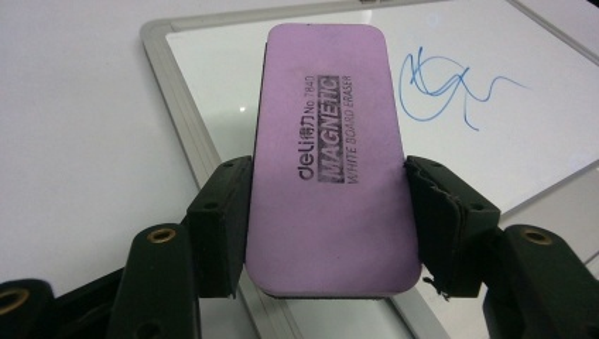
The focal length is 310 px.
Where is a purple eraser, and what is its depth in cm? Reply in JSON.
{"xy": [334, 243], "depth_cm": 8.5}
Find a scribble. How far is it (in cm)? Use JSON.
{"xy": [413, 79], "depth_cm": 26.3}
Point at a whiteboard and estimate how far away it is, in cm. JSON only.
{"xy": [496, 85], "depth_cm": 28.1}
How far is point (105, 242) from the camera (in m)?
0.155
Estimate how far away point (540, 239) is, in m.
0.065
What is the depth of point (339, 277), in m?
0.082
